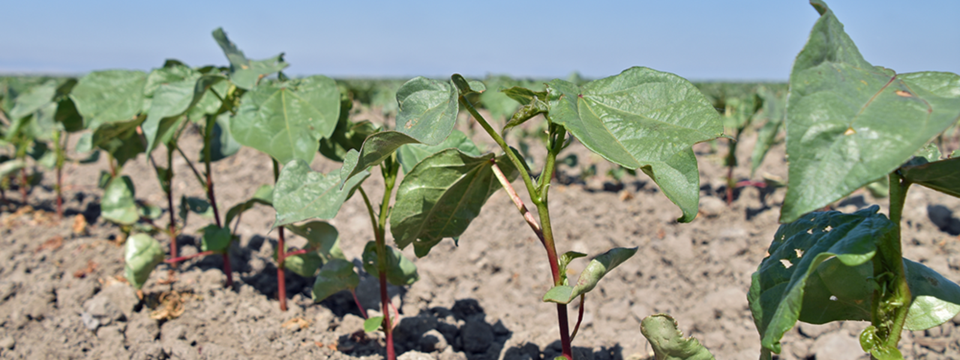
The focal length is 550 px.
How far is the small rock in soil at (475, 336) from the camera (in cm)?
217.8
